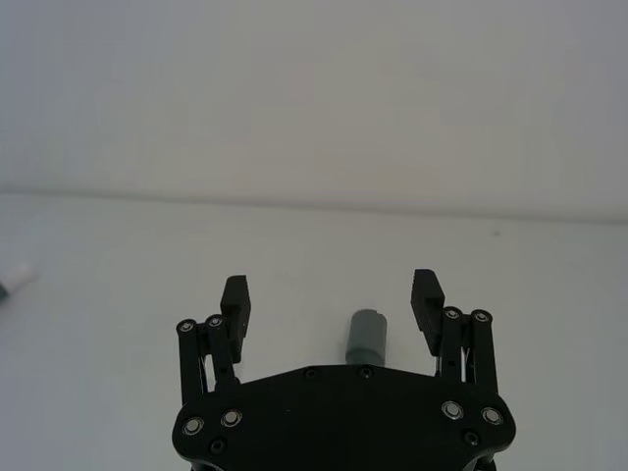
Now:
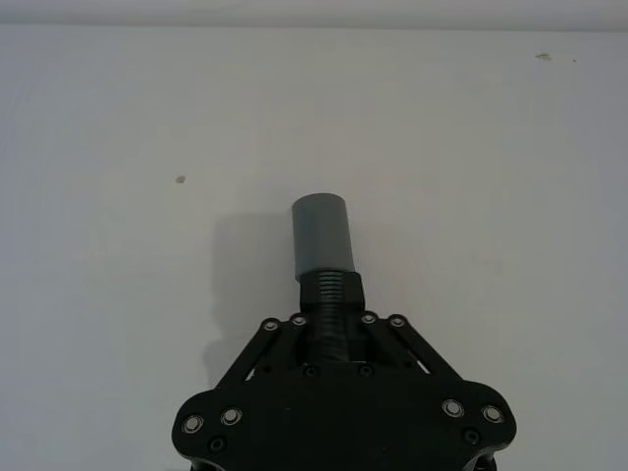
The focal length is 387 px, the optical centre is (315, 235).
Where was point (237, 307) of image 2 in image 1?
hidden
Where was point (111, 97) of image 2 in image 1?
[199, 254]
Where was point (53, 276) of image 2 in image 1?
[155, 368]
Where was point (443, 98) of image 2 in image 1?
[427, 265]
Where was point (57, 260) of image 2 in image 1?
[158, 358]
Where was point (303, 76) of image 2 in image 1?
[331, 247]
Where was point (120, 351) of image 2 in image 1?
hidden
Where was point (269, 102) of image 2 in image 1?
[307, 263]
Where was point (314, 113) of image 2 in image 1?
[338, 271]
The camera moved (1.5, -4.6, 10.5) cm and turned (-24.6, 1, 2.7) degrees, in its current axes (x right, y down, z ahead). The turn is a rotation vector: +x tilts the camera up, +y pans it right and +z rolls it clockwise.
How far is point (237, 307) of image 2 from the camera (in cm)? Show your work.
Match in image 1: hidden, so can't triangulate
Depth ≈ 20.1 cm
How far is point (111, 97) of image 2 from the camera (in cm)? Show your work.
Match in image 1: (199, 254)
Lens distortion: small
With the camera's turn undone = (199, 254) rotated by (24.6, -1, -2.7) degrees = (180, 86)
Shift in x = 180 − 111 = 69 px
Pixels from centre = 180 − 315 = -135 px
Depth = (focal length × move right − pixels from centre × move ahead) / shift = (387 × 1.5 − (-135) × 10.5) / 69 = (580.5 − (-1417.5)) / 69 = 1998 / 69 = 29.0 cm
